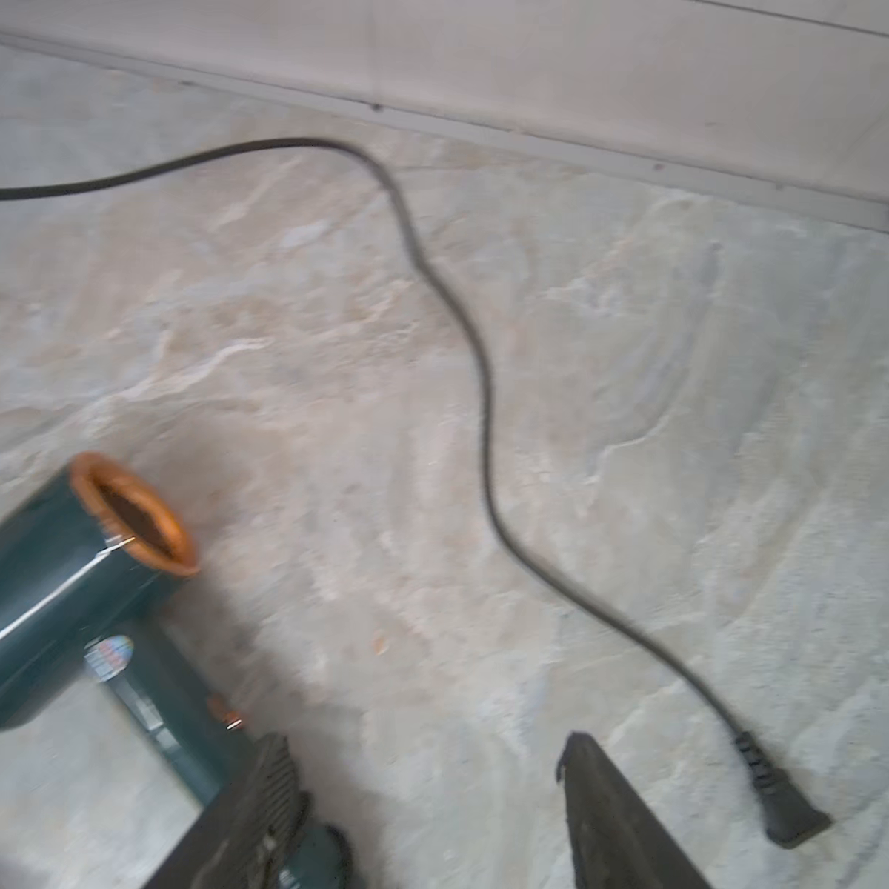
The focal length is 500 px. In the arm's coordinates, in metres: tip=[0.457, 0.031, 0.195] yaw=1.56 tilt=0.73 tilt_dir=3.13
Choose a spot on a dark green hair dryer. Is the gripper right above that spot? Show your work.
Dark green hair dryer: pixel (51, 594)
Where the gripper would land: (423, 667)
Gap right in the picture ≈ -0.158 m
Gap up in the picture ≈ 0.031 m
Picture right, in the arm's axes = (cos(yaw), sin(yaw)) = (cos(1.56), sin(1.56)) = (0.011, 1.000)
Picture up, in the arm's axes = (-sin(yaw), cos(yaw)) = (-1.000, 0.011)
Move = gap right * picture right + gap up * picture up = -0.158 * (0.011, 1.000) + 0.031 * (-1.000, 0.011) = (-0.033, -0.158) m
Goal = tip + move = (0.457, 0.031) + (-0.033, -0.158) = (0.424, -0.127) m
Distance to move = sqrt((-0.033)^2 + (-0.158)^2) = 0.161 m
Lined up (within 0.02 m)? 0.161 >= 0.02, so no
